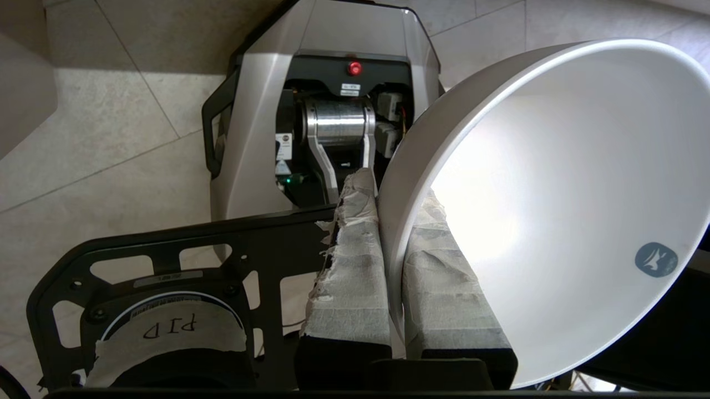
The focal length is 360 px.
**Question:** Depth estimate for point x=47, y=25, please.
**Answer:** Estimated at 68cm.

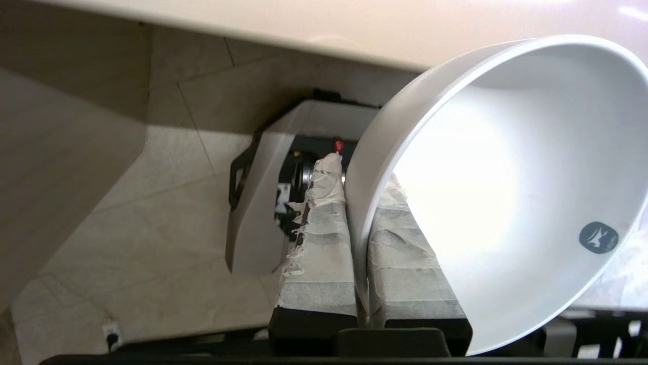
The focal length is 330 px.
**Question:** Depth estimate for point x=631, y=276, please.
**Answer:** Estimated at 190cm.

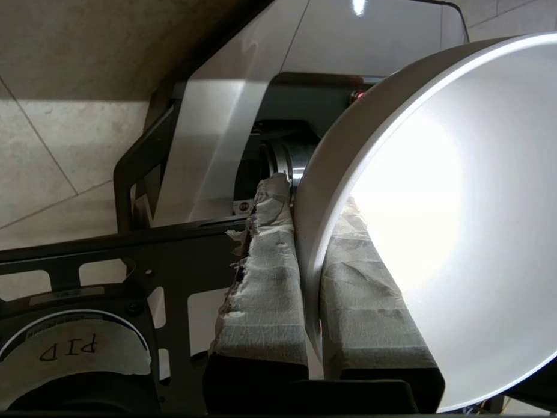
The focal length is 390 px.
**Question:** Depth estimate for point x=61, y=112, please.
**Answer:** Estimated at 57cm.

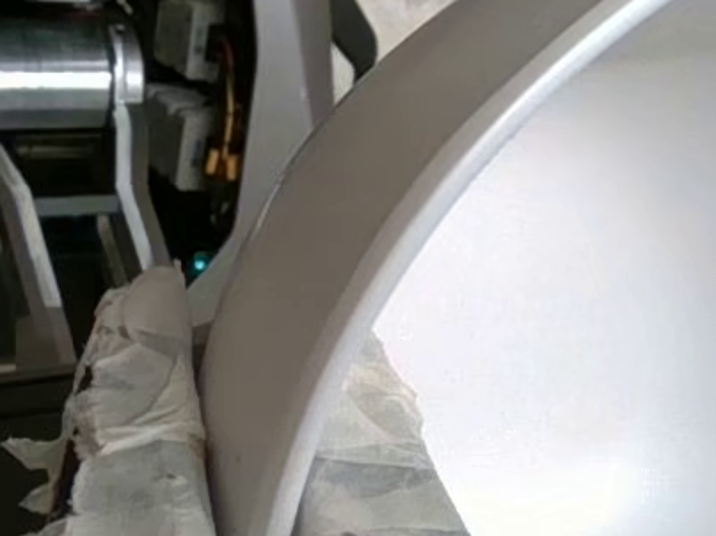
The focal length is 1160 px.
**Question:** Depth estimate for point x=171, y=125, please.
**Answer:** Estimated at 96cm.

